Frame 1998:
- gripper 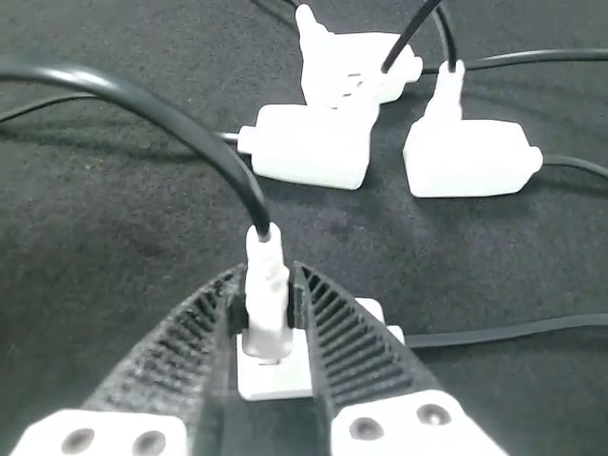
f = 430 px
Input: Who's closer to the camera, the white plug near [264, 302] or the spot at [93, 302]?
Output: The white plug near [264, 302].
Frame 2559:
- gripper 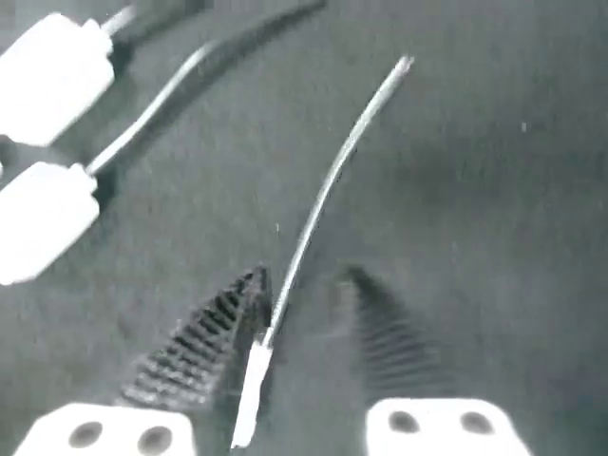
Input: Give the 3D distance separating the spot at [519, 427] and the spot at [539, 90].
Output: 14 cm.
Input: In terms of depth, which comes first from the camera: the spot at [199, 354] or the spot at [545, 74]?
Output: The spot at [199, 354].
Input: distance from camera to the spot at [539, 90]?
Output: 17 cm.
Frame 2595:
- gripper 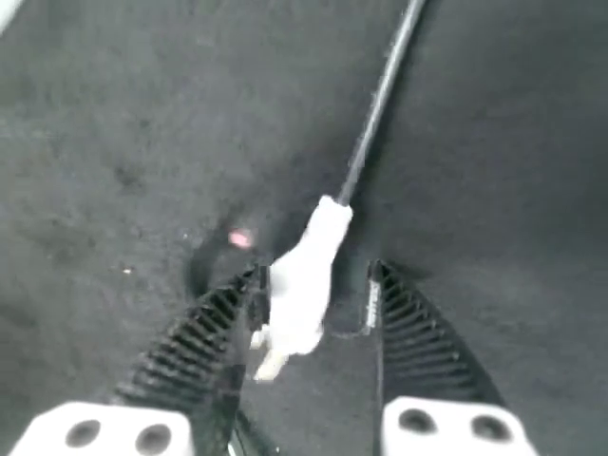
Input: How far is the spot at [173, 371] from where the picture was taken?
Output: 9 cm.
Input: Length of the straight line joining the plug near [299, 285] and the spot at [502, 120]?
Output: 7 cm.
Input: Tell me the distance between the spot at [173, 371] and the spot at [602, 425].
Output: 14 cm.
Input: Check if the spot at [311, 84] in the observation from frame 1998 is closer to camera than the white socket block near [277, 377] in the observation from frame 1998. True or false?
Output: False.
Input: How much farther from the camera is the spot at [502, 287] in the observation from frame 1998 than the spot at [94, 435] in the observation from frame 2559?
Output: 10 cm.
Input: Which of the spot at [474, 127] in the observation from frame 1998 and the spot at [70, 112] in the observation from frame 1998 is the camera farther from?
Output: The spot at [70, 112] in the observation from frame 1998.
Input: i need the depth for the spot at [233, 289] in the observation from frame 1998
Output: 11 cm.
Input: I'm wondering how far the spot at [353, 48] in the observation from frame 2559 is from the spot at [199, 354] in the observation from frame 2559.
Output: 14 cm.
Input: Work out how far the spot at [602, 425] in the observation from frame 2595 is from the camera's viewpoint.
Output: 14 cm.
